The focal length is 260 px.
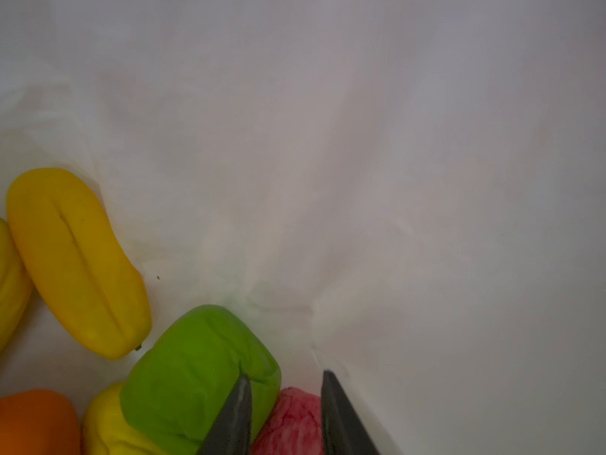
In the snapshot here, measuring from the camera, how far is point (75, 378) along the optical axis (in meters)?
0.147

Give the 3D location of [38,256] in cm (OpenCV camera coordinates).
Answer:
(-15.0, 1.5, 13.4)

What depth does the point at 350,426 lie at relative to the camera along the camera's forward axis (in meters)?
0.067

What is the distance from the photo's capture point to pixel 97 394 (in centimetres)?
14.9

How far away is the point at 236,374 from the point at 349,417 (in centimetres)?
8.4

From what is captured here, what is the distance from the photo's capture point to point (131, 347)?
0.143m

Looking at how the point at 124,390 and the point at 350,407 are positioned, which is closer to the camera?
the point at 350,407

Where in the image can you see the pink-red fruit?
(292,418)

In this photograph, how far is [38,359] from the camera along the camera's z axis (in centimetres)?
14.2

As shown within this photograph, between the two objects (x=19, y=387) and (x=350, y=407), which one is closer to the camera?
(x=350, y=407)

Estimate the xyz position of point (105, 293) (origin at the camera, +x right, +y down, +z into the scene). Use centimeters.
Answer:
(-11.9, 3.7, 14.4)

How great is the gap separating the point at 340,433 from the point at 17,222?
193mm

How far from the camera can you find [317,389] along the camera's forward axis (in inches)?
8.54

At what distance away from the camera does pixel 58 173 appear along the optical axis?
0.155m

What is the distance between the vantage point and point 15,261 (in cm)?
12.9

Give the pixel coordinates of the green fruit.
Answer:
[190,374]

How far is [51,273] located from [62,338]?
0.049m

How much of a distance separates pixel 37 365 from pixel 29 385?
1.0 centimetres

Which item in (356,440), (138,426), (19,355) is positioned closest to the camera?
(356,440)
